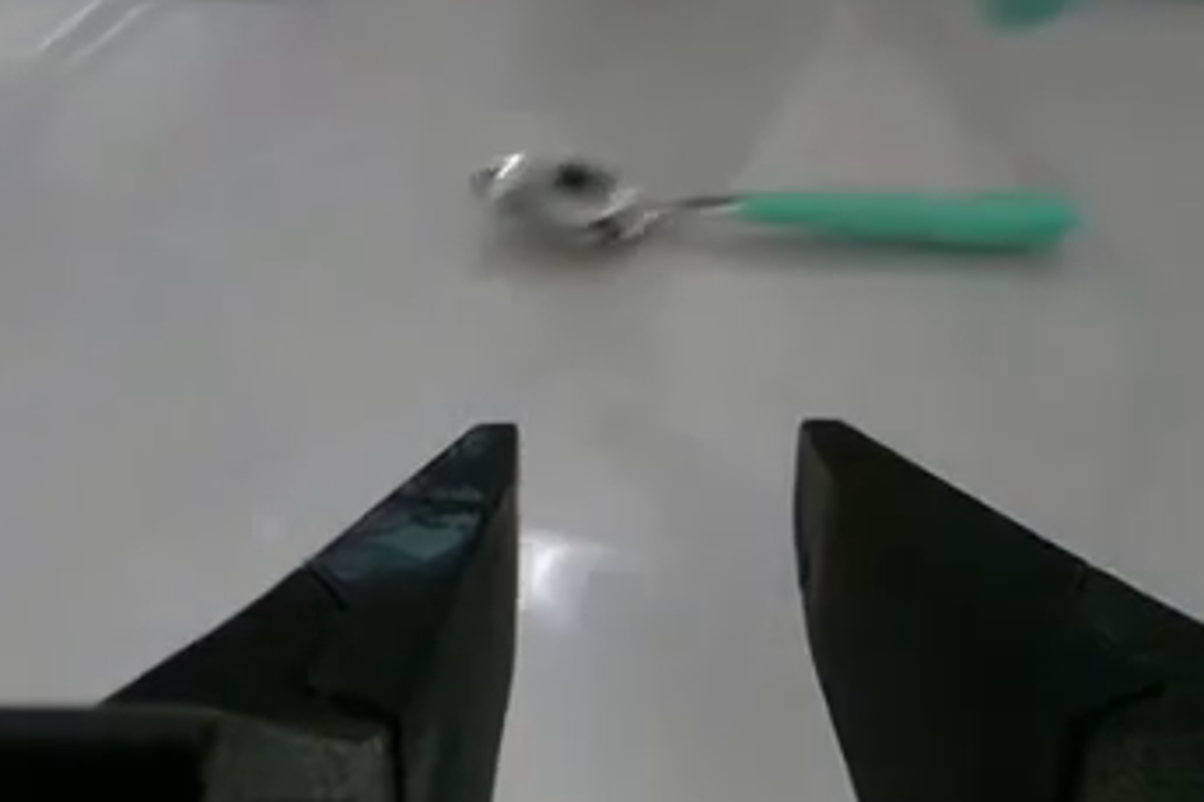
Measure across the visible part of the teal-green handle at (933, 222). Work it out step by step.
Real size ≈ 10.5 cm
Opposite edges: (757, 222), (1076, 222)
Size in pixels = 1076 − 757 = 319 px
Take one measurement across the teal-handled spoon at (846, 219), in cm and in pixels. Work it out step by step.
Real size ≈ 19.7 cm
Opposite edges: (476, 194), (1063, 235)
Size in pixels = √((1063 − 476)² + (235 − 194)²) = 588 px
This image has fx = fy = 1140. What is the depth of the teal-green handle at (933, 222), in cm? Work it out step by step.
Distance from the camera = focal length × real size ÷ size in pixels = 1140 × 10.5 ÷ 319 = 37.5 cm
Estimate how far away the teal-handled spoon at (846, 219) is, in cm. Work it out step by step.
Distance from the camera = focal length × real size ÷ size in pixels = 1140 × 19.7 ÷ 588 = 38.2 cm
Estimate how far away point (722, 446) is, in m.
0.318
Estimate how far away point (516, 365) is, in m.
0.338
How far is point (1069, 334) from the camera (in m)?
0.355
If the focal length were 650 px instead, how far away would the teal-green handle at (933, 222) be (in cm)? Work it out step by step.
Distance from the camera = focal length × real size ÷ size in pixels = 650 × 10.5 ÷ 319 = 21.4 cm
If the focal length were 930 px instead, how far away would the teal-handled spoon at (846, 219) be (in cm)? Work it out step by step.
Distance from the camera = focal length × real size ÷ size in pixels = 930 × 19.7 ÷ 588 = 31.2 cm
